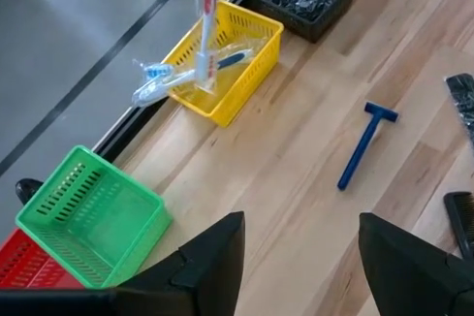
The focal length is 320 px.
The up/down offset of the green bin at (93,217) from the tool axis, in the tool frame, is 13 cm down.
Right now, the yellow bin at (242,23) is 40 cm from the gripper tips.
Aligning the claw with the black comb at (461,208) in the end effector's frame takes 18 cm to the right and 9 cm down.
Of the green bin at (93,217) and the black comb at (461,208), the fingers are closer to the black comb.
